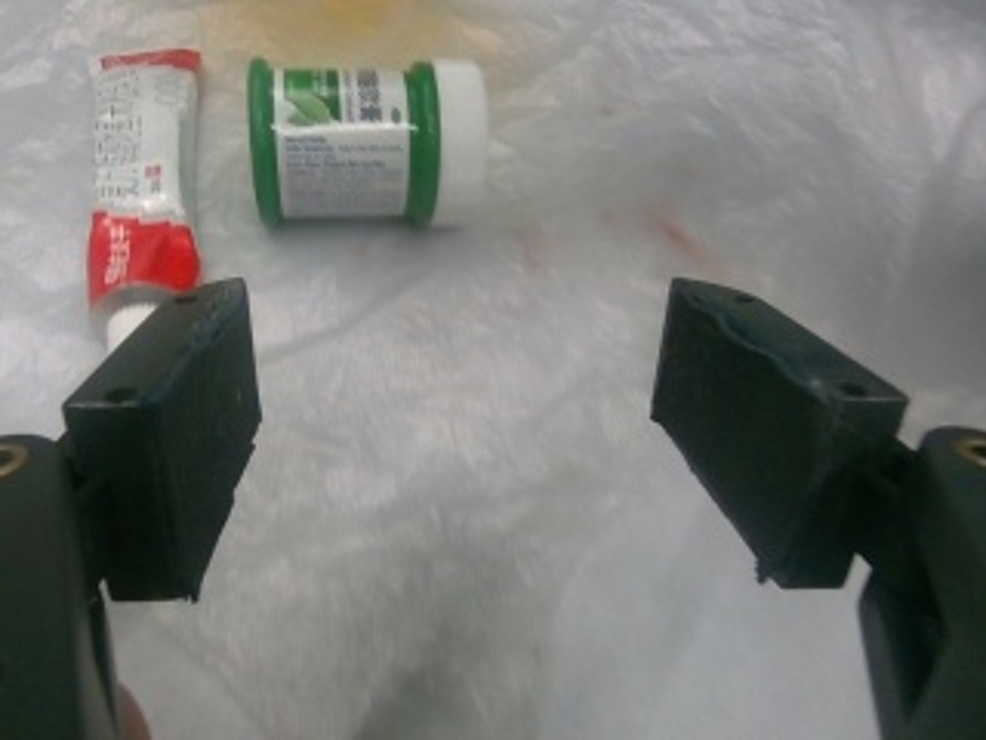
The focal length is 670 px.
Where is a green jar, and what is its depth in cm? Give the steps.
Location: (371, 137)
Edge pixels: (251, 141), (485, 141)
Size in pixels = 485 - 251 = 234 px
Physical size ≈ 5.4 cm
Distance = focal length * physical size / size in pixels = 670 * 5.4 / 234 = 15.5 cm
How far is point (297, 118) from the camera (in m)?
0.150
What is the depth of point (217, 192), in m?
0.176
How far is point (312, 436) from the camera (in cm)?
14.0
